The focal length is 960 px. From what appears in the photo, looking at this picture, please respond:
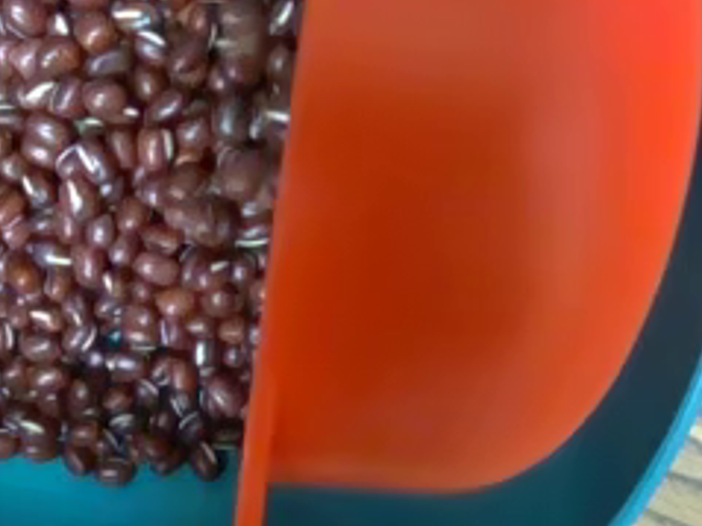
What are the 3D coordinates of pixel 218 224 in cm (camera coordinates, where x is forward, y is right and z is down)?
(16.0, -2.3, -0.6)

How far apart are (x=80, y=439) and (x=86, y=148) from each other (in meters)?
0.06

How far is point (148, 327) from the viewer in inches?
6.56

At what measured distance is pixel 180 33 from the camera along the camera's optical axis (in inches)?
6.17

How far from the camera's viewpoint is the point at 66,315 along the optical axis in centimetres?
16.6

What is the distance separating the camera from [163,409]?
174 millimetres

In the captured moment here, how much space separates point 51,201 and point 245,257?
0.114 feet

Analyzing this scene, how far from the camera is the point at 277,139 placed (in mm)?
159

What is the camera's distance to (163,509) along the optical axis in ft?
0.57

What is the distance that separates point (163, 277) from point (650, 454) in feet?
0.28

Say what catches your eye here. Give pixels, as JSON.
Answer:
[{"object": "empty orange scoop", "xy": [480, 177]}]

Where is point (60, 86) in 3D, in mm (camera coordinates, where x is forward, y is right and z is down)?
(156, -48, -29)

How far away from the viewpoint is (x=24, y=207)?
0.16 meters

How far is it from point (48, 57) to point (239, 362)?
0.200 feet

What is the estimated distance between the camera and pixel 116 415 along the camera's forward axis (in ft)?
0.57
